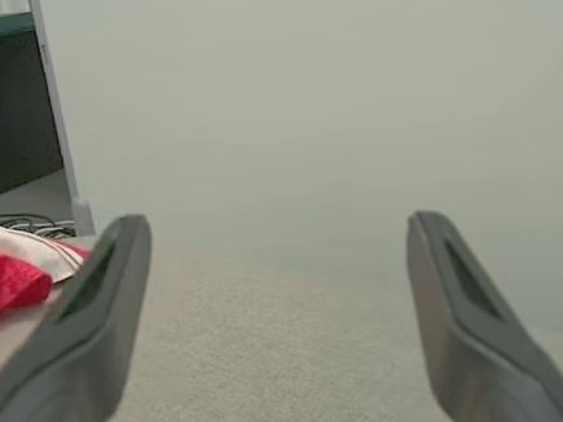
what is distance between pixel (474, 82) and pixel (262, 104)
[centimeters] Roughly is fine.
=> Approx. 27 centimeters.
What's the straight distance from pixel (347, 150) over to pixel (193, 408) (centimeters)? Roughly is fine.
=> Approx. 46 centimeters.
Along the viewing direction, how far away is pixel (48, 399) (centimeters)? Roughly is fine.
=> Approx. 7 centimeters.
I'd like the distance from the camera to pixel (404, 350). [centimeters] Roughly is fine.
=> Approx. 39 centimeters.
